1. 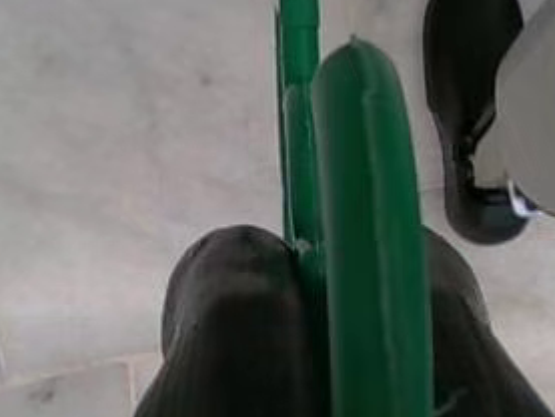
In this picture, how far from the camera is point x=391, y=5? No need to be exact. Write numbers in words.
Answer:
fifty-nine centimetres
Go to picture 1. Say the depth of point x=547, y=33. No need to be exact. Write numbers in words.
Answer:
thirty centimetres
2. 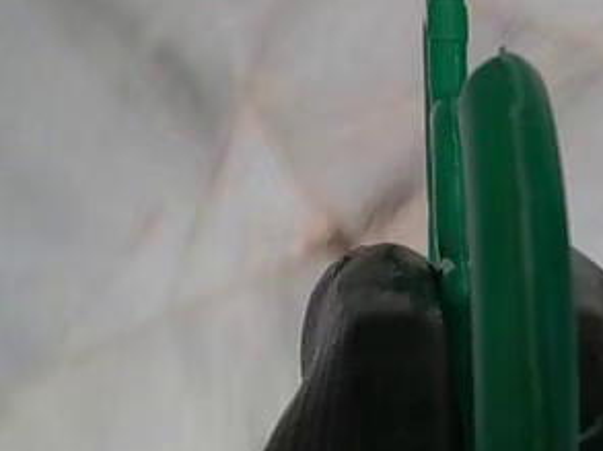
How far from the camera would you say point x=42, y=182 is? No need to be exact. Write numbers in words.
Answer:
seventy-nine centimetres
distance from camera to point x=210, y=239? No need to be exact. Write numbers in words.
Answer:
seventy-two centimetres
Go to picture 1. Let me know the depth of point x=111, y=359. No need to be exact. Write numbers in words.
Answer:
sixty-six centimetres
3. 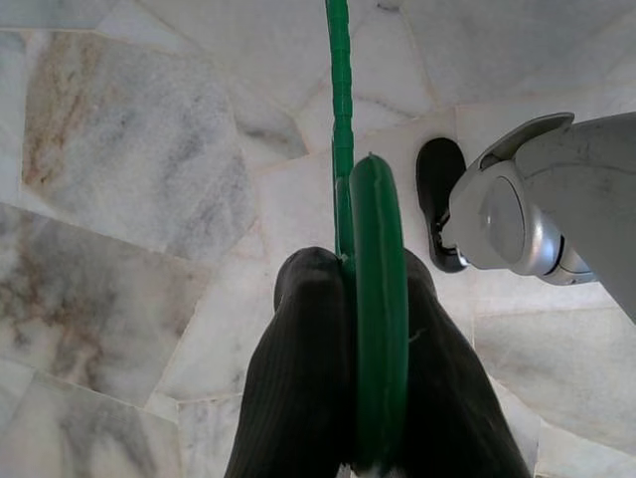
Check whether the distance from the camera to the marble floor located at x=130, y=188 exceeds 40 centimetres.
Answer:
yes
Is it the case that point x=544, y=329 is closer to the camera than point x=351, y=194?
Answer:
no
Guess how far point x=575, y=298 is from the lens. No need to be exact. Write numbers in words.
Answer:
sixty-one centimetres
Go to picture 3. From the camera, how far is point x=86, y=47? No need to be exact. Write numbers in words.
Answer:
sixty-five centimetres
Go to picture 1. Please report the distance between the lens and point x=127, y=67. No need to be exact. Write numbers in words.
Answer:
sixty-two centimetres
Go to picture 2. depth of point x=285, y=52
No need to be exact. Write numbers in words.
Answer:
sixty-nine centimetres
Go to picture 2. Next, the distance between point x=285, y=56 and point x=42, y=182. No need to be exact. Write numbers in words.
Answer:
twenty-six centimetres
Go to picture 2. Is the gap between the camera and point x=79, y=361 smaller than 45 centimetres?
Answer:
no
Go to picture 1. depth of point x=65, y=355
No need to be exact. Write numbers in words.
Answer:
sixty-six centimetres
